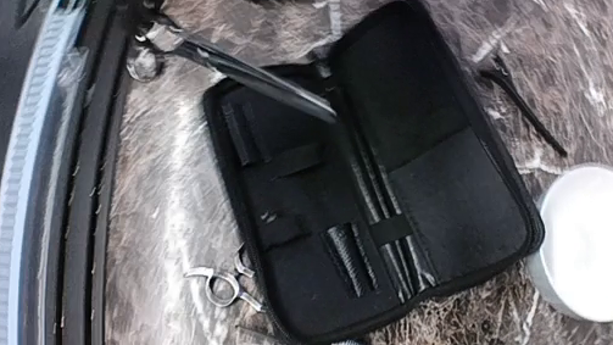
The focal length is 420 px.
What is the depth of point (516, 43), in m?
0.403
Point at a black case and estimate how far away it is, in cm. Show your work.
Pixel: (383, 210)
Endpoints: (241, 233), (486, 118)
Size in the image = sqrt((486 - 241)**2 + (233 - 118)**2) = 271 px
True size ~ 19.1 cm
Depth = focal length * true size / size in the image = 420 * 19.1 / 271 = 29.6 cm
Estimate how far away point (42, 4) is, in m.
0.347
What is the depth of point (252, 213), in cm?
29.3
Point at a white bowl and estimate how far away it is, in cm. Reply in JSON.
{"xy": [594, 267], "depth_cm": 26.3}
